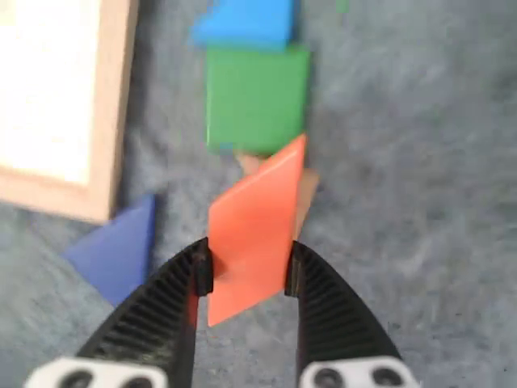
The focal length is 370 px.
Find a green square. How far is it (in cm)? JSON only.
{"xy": [255, 88], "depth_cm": 13.3}
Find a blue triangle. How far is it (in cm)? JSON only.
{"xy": [246, 23], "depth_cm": 12.4}
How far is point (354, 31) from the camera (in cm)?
13.2
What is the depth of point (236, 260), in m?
0.125
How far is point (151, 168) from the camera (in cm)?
15.2
